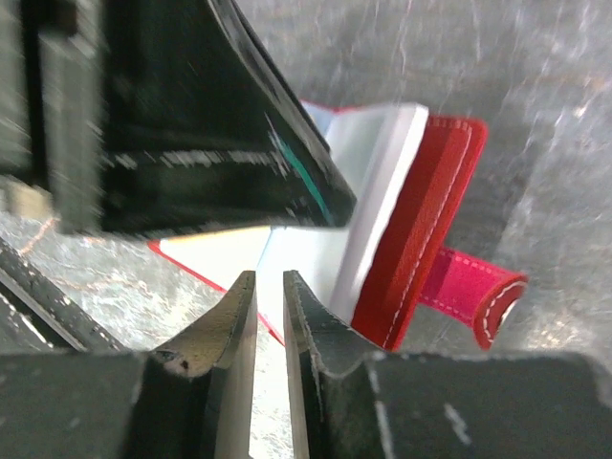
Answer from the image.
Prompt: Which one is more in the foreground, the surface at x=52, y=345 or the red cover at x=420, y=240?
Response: Closer: the red cover at x=420, y=240

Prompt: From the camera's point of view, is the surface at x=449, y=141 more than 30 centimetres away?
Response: No.

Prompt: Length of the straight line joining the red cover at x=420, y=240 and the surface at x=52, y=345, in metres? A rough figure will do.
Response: About 0.26 metres apart.

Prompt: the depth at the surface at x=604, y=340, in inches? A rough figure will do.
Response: I'd say 6 inches.

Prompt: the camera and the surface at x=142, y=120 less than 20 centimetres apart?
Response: Yes.

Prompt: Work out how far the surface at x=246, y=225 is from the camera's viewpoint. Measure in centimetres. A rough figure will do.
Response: Looks like 13 centimetres.

